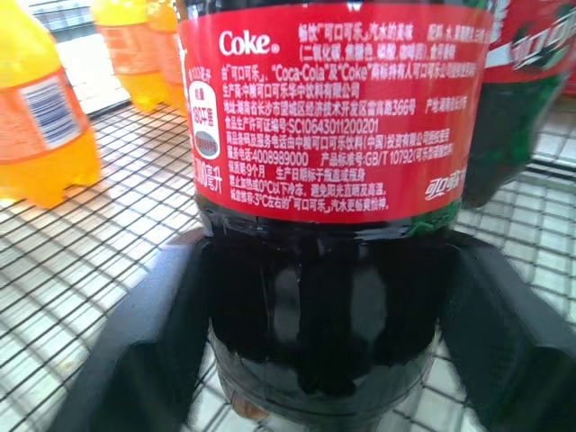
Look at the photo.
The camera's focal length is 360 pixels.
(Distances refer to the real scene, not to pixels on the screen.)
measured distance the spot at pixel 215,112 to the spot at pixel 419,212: 4.1 centimeters
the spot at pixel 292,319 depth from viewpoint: 7.1 centimeters
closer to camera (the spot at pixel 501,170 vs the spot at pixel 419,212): the spot at pixel 419,212
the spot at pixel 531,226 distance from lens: 17.7 centimeters
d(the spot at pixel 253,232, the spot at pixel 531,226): 17.0 centimeters
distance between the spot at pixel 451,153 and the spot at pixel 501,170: 13.5 centimeters
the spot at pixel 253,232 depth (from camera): 6.6 centimeters
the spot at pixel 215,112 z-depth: 6.3 centimeters
